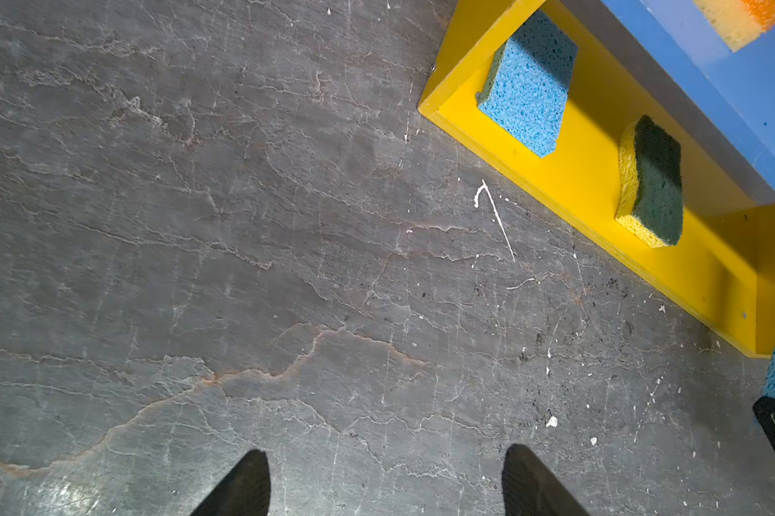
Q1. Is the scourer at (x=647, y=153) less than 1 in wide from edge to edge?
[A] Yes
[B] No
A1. B

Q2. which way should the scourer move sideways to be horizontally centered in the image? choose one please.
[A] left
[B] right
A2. A

